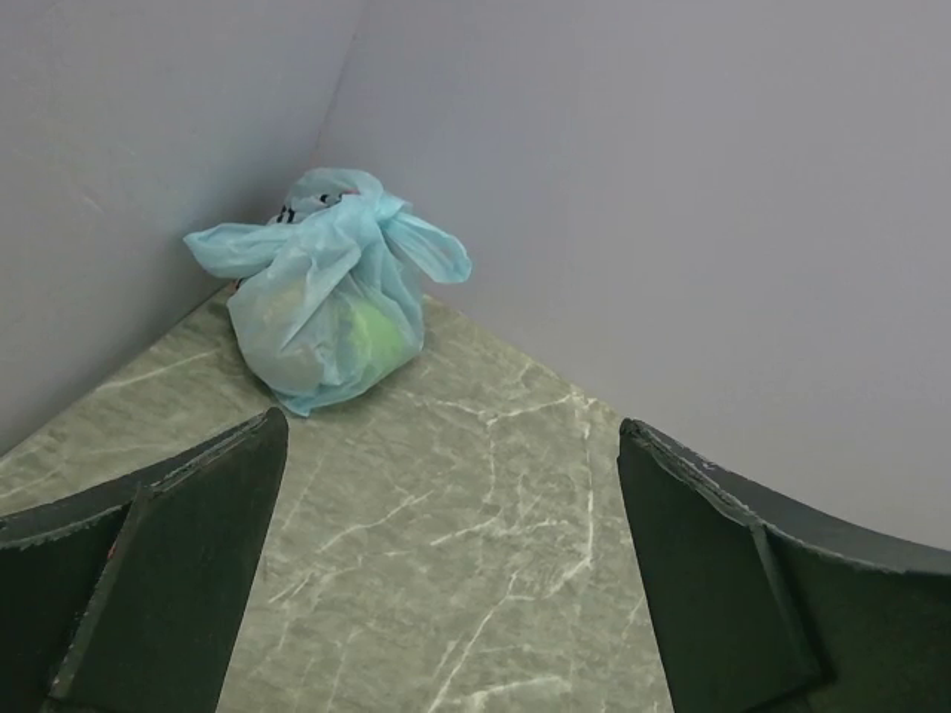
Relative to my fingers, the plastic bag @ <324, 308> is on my left.
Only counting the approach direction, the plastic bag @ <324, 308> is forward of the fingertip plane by 0.288 m.
